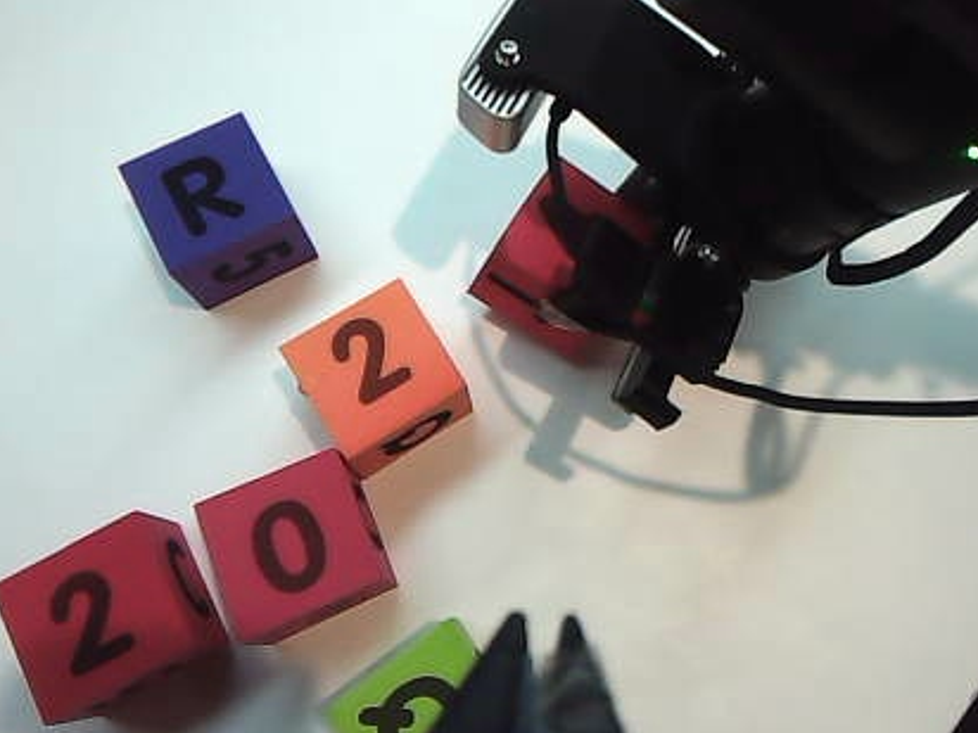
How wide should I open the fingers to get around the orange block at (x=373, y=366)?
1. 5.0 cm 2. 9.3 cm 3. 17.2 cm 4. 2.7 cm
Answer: 1
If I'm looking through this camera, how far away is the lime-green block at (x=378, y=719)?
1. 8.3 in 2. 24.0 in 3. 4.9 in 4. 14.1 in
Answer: 4
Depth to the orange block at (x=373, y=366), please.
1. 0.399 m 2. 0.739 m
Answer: 1
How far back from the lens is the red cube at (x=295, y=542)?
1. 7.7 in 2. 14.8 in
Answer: 2
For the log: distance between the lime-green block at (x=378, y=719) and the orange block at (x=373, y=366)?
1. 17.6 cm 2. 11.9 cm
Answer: 2
